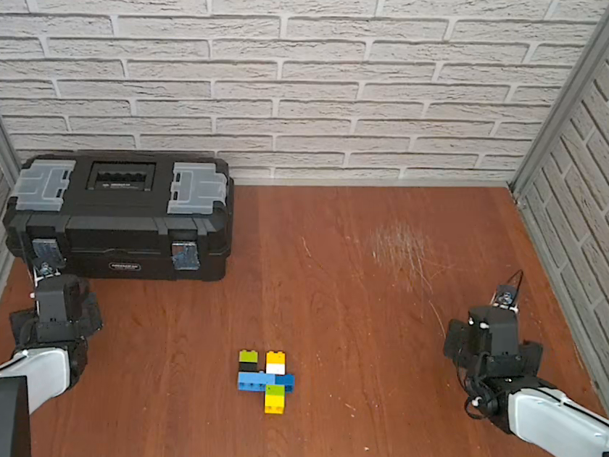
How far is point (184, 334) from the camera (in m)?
0.981
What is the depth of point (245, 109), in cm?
112.1
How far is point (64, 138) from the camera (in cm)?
118.1
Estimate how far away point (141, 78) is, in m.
1.066
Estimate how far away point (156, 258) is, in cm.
95.4
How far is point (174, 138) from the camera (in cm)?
118.5
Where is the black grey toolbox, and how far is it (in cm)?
(69, 215), 92.1 cm
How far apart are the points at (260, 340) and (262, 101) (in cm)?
49.7
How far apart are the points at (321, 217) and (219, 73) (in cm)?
38.0
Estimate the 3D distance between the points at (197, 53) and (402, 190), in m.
0.562
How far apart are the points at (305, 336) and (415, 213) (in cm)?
41.5
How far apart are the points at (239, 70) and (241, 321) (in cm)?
49.7
